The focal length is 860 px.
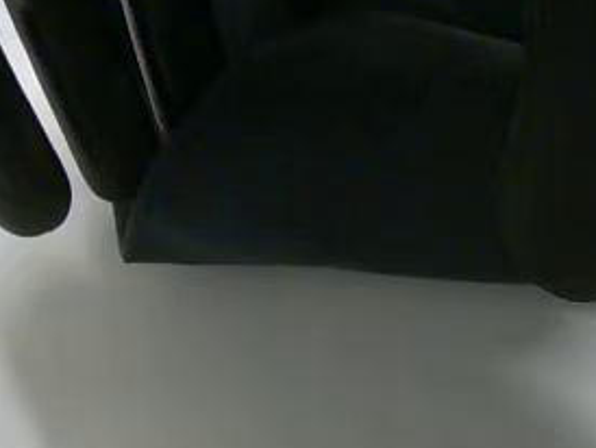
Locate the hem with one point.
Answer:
(342,146)

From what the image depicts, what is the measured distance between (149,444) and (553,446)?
0.214 ft

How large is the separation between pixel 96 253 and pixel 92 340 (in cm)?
2.8

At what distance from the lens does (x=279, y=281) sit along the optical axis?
0.16m

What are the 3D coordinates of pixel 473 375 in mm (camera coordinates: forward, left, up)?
(127, -26, -23)

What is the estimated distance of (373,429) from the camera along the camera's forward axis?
0.13 meters

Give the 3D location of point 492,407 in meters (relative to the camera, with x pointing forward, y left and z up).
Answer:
(0.122, -0.028, -0.026)

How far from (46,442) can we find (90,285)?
39mm

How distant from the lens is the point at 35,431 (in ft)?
0.50

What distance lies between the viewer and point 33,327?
176mm

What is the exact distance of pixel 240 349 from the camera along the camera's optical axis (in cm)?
14.9

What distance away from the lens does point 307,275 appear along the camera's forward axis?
15.7 cm

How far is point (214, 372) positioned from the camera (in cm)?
14.7

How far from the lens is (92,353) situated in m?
0.16

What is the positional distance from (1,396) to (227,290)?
49mm
